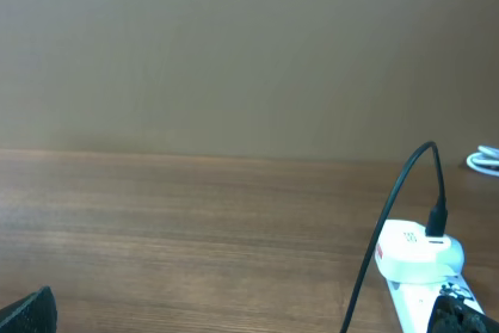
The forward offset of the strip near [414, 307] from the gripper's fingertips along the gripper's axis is 6.7 inches.
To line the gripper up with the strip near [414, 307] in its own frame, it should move 5.5 inches right and 6.4 inches down.
